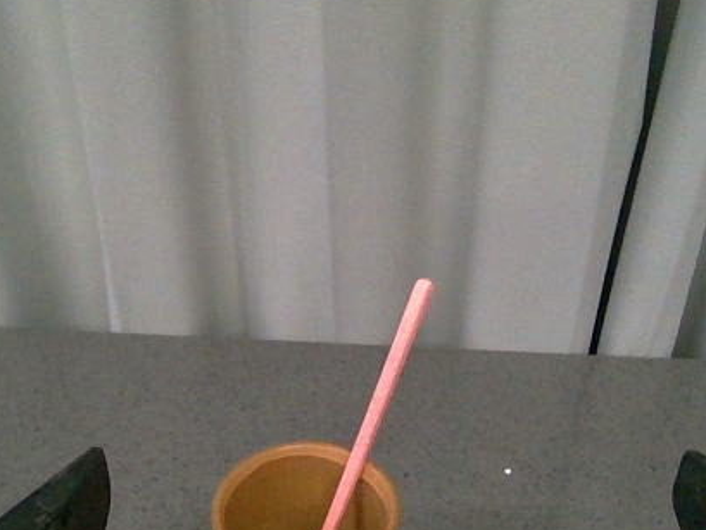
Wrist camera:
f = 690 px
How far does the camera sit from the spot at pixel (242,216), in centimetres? 62
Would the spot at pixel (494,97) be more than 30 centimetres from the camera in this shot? Yes
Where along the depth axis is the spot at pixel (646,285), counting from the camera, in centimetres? 61
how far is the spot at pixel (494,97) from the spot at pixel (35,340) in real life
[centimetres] 47
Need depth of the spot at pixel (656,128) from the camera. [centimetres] 56
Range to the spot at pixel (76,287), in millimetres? 675
